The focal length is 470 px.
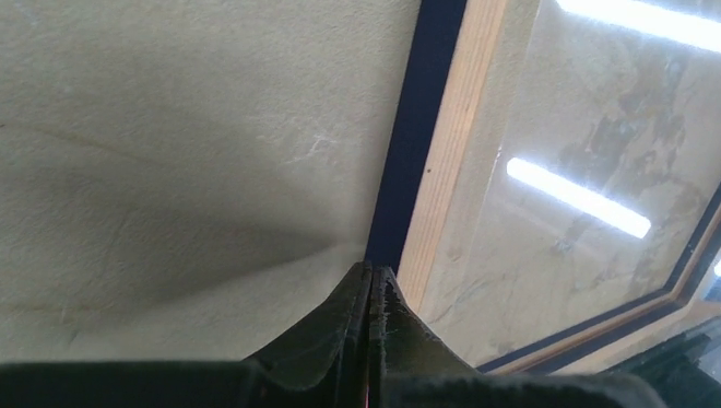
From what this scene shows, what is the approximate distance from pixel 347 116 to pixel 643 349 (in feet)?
1.404

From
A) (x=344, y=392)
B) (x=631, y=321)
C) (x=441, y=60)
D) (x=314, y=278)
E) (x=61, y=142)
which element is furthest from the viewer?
(x=631, y=321)

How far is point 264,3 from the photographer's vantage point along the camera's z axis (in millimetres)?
111

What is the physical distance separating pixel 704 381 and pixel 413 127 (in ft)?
1.774

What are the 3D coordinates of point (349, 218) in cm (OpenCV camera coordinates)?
(-0.3, 0.5, 15.5)

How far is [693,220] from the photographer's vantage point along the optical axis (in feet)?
1.094

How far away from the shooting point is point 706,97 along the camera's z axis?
25.2 cm

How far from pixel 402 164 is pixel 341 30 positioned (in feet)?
0.147

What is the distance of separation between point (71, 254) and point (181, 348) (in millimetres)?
45

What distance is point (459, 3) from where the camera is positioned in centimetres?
12.3

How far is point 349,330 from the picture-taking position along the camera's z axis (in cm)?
9.3

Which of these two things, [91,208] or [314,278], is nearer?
[91,208]

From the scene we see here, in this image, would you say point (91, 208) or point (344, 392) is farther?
point (91, 208)

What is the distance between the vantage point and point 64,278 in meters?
0.119

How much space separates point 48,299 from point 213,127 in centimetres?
5.7

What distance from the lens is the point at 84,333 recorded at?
0.128 metres

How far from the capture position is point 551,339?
0.287 metres

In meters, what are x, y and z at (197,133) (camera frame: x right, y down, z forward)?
(-0.040, -0.017, 0.118)

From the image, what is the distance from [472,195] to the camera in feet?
0.599

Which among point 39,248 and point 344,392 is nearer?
point 344,392

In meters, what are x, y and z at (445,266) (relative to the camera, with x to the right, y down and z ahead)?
(0.036, 0.026, 0.197)

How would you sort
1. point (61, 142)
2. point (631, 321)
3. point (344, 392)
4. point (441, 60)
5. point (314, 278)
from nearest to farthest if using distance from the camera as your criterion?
point (344, 392) → point (61, 142) → point (441, 60) → point (314, 278) → point (631, 321)

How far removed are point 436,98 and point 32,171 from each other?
0.325ft
